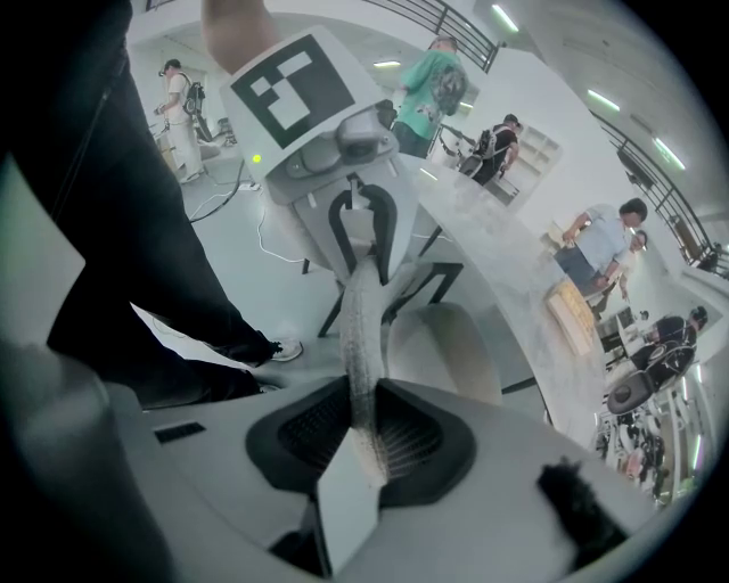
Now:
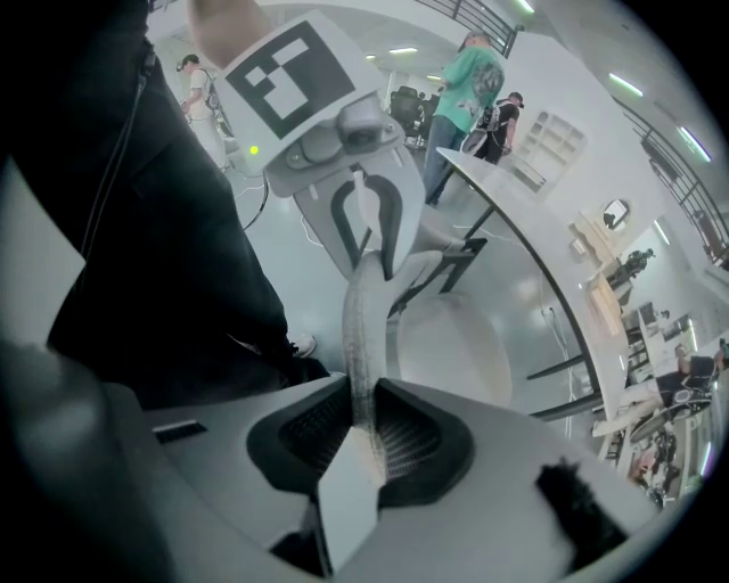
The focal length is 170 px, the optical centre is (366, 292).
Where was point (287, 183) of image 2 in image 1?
moved
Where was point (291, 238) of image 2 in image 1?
[244, 246]
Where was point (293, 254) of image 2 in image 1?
[243, 262]
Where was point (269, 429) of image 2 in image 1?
on the gripper
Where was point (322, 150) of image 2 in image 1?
moved
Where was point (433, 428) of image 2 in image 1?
on the gripper
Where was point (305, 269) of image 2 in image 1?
[253, 277]
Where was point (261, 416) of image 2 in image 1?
on the gripper
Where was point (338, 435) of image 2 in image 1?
on the gripper
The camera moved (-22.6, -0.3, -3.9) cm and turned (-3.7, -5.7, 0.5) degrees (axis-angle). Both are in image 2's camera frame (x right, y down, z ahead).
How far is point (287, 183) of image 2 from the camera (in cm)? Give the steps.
In image 1: it moved, so can't triangulate
Depth ≈ 11.2 cm
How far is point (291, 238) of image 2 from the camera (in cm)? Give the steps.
In image 1: (244, 246)
Lens distortion: too large to triangulate
Depth ≈ 117.2 cm
